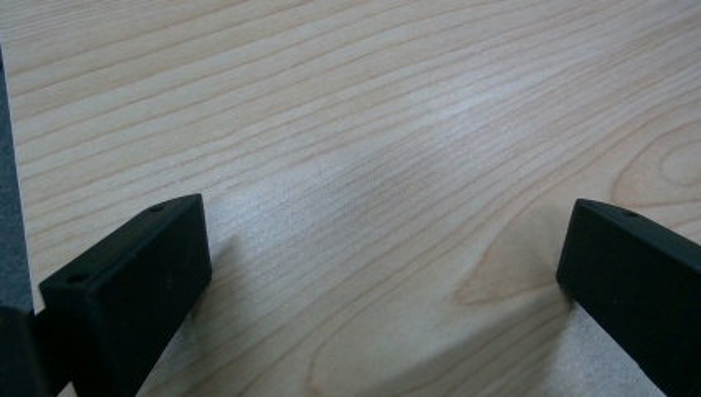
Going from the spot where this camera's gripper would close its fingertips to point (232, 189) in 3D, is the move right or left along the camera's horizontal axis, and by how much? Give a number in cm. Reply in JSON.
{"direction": "left", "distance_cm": 4.5}

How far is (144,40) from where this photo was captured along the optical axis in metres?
0.131

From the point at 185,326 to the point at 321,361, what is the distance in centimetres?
3.6

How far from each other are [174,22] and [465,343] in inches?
5.83

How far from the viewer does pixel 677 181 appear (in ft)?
0.357

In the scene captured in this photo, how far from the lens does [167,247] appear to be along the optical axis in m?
0.069

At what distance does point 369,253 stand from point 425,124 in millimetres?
47

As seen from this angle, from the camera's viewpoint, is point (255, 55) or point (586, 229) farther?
point (255, 55)

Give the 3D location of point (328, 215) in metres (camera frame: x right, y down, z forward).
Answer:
(-0.006, 0.005, 0.104)

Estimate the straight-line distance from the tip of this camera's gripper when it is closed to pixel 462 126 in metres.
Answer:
0.041

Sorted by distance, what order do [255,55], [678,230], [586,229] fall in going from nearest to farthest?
1. [586,229]
2. [678,230]
3. [255,55]

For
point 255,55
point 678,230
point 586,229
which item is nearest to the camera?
point 586,229

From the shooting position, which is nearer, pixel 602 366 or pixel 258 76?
pixel 602 366

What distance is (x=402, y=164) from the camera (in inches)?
4.36

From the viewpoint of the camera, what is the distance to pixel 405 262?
9.8cm

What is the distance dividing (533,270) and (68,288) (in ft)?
0.333

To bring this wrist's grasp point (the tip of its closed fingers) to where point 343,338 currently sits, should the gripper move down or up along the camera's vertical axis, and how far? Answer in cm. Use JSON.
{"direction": "down", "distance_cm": 2.8}

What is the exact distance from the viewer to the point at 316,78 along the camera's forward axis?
124 millimetres

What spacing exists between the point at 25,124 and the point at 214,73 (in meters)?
0.062

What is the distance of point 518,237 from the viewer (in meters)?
0.101

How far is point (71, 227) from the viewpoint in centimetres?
10.2

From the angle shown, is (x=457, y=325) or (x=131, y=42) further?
(x=131, y=42)

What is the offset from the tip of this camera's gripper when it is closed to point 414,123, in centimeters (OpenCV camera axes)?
(1.1, -3.2, 0.3)

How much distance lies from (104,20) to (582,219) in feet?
0.561

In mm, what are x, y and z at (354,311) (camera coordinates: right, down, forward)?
(1, 29, 93)

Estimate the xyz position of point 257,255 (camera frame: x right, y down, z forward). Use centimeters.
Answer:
(-2.6, 1.6, 9.9)

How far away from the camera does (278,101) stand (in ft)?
0.395
